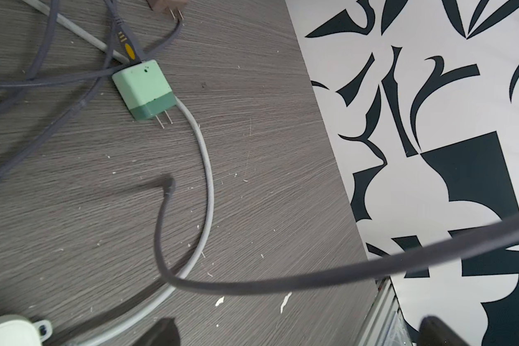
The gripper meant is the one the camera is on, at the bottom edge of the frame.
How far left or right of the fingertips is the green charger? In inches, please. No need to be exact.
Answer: 6 in to the left.
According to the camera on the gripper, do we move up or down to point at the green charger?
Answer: Up.
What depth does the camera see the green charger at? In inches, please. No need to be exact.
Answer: 10 in.
